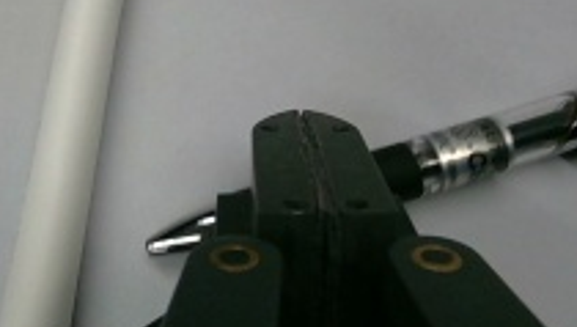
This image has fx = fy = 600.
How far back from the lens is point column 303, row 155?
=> approximately 9.1 cm
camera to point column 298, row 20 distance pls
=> approximately 13.7 cm
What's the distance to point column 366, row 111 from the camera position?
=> approximately 13.2 cm
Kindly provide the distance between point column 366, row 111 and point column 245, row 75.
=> approximately 2.8 cm
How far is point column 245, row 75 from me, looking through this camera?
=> approximately 13.2 cm
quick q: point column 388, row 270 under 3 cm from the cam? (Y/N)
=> N
